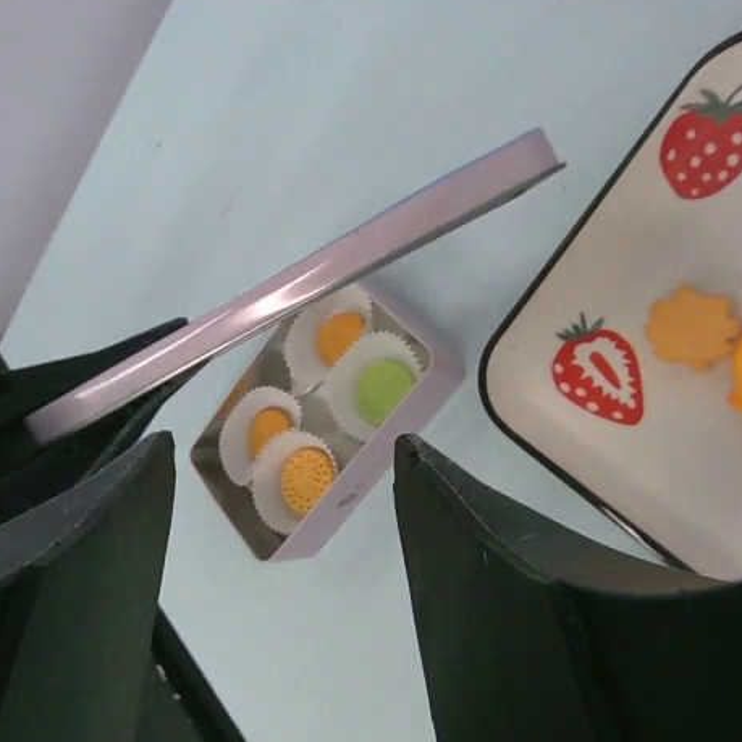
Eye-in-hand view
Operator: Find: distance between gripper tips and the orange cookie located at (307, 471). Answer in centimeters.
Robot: Right now, the orange cookie located at (307, 471) is 32.1 cm from the gripper tips.
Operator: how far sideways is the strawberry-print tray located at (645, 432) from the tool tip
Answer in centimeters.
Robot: The side-to-side move that centers the gripper on the strawberry-print tray located at (645, 432) is 19.8 cm right.
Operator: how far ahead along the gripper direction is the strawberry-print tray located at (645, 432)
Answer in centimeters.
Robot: The approach depth from the fingertips to the strawberry-print tray located at (645, 432) is about 11.0 cm.
